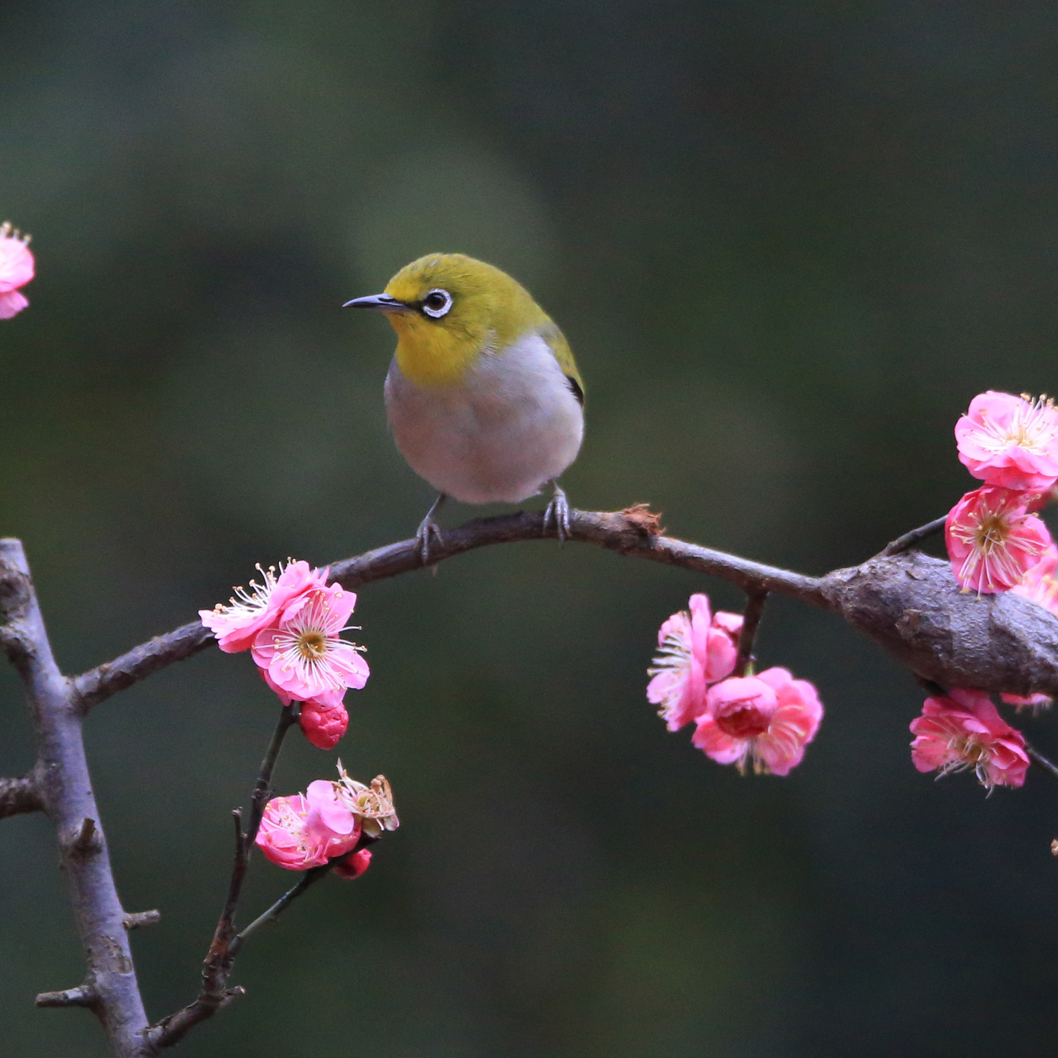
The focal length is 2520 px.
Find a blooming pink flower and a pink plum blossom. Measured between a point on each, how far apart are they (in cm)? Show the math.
Blooming pink flower: pixel (760, 723), depth ≈ 47.1 cm
Pink plum blossom: pixel (691, 660), depth ≈ 47.2 cm
Gap in the image plane ≈ 1.7 cm
Depth gap = 47.2 − 47.1 = 0.1 cm
Straight-line distance = √(gap in the image plane² + depth gap²) = √(1.7² + 0.1²) = 1.7 cm
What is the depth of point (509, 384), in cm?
66.1
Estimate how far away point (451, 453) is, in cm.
64.9
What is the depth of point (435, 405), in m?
0.658
